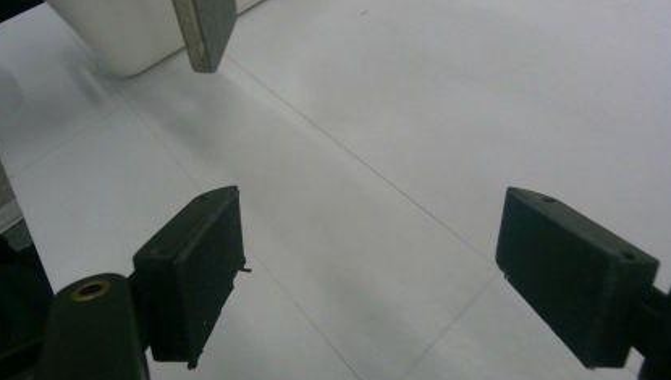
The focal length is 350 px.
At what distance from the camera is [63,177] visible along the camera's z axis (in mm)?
272

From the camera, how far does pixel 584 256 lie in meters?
0.07

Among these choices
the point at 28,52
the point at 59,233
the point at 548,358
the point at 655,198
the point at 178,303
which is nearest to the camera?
the point at 178,303

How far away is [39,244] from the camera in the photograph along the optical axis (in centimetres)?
24.3

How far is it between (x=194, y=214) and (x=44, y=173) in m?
0.28

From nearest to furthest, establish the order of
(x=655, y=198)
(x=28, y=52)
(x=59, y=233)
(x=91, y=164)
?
(x=655, y=198) → (x=59, y=233) → (x=91, y=164) → (x=28, y=52)

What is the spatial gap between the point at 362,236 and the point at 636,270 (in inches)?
6.01

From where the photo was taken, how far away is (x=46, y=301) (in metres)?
0.27

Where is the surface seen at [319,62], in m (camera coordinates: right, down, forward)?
(-0.014, -0.108, 0.297)

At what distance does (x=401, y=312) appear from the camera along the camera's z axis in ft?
0.61

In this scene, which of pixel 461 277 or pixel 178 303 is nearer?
pixel 178 303

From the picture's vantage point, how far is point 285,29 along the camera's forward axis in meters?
0.33

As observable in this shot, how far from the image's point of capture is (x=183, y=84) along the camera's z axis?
0.31 meters

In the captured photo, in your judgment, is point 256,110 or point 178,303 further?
point 256,110

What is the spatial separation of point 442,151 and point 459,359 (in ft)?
0.41

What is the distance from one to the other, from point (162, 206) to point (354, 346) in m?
0.16

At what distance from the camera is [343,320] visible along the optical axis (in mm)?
188

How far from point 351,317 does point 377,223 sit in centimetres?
5.7

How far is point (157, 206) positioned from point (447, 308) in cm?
19.9

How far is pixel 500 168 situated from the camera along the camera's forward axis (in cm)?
22.0

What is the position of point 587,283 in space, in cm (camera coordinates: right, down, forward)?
(5.1, 1.9, 7.0)

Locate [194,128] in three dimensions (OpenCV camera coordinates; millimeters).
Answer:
(-111, -49, 278)

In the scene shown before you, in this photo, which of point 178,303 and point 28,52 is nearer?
point 178,303
